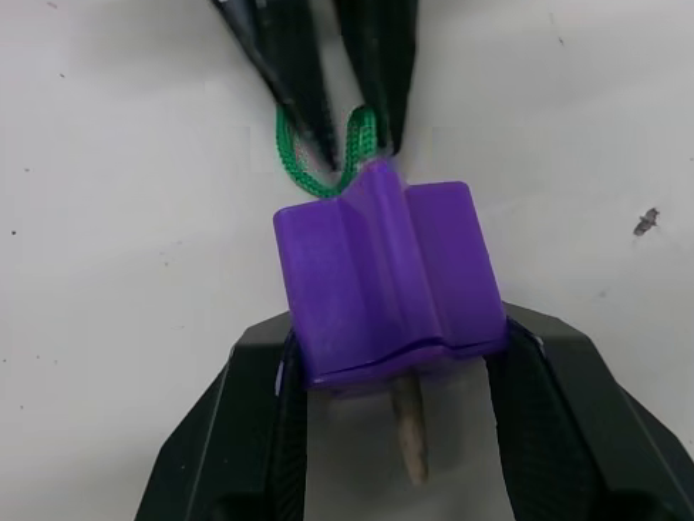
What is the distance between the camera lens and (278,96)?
0.330 feet

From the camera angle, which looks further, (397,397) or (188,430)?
(397,397)

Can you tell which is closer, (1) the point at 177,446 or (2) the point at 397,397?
(1) the point at 177,446

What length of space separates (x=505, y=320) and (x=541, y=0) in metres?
0.09

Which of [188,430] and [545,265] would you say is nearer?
[188,430]

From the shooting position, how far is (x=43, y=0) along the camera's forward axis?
13.2 cm

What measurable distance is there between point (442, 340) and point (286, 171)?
0.06 meters

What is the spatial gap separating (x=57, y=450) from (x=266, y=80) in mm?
75

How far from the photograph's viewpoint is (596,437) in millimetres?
61

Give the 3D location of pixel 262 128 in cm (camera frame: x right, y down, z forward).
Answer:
(-1.8, -2.8, 11.8)

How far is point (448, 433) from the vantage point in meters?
0.10

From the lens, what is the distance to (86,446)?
95 millimetres

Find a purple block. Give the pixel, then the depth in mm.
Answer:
(384, 279), 77 mm

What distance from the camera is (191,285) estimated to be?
0.347ft

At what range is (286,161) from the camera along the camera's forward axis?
11.2 cm

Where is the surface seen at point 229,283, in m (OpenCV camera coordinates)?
(-0.022, 0.005, 0.106)

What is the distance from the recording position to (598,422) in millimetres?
63

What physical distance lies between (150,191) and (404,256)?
62mm
